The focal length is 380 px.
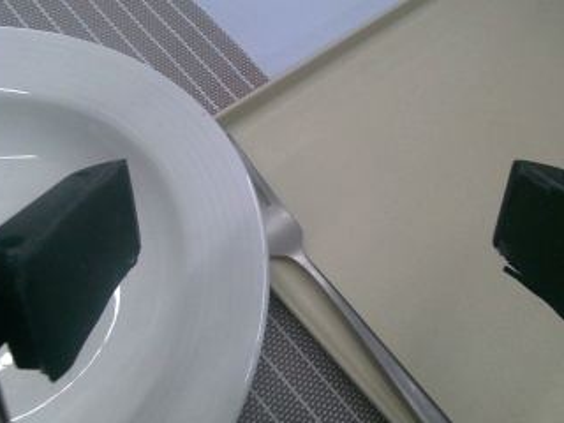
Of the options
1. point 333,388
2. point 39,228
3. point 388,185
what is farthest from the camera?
point 388,185

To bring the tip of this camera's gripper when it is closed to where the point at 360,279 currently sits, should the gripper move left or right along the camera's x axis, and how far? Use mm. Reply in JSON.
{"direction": "right", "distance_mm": 30}

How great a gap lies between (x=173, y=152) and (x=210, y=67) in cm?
8.3

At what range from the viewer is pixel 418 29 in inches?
10.05

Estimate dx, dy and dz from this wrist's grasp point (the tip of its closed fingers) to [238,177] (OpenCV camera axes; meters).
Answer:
(-0.025, -0.010, 0.051)

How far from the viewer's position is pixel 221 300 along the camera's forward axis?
142 millimetres

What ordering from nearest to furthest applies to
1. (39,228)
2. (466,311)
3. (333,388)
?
(39,228) → (333,388) → (466,311)

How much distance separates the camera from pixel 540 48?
270 millimetres

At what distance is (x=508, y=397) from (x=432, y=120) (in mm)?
151

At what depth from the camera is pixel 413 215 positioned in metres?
0.200

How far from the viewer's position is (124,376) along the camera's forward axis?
0.146 m

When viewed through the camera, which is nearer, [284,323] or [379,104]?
[284,323]

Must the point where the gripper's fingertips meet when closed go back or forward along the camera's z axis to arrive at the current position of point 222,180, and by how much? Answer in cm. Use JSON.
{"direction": "forward", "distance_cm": 5.1}

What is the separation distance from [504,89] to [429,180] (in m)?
0.099

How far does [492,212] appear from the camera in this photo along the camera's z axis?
0.681 ft

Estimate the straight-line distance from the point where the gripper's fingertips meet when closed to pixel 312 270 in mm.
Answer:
77

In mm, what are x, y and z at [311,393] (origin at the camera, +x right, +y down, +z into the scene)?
(12, 77, 161)

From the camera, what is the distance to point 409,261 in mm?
189

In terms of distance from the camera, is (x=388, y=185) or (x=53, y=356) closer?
(x=53, y=356)

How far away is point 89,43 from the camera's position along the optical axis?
172mm

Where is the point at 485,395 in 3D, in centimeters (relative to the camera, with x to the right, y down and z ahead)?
(9.2, 8.4, 17.0)

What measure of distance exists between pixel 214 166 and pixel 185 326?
0.211 feet

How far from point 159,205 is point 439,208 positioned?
0.143 meters

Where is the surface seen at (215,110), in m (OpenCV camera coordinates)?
(-0.036, -0.055, 0.210)

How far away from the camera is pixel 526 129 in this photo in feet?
0.775

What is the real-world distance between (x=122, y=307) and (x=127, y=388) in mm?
32

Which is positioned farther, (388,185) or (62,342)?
(388,185)
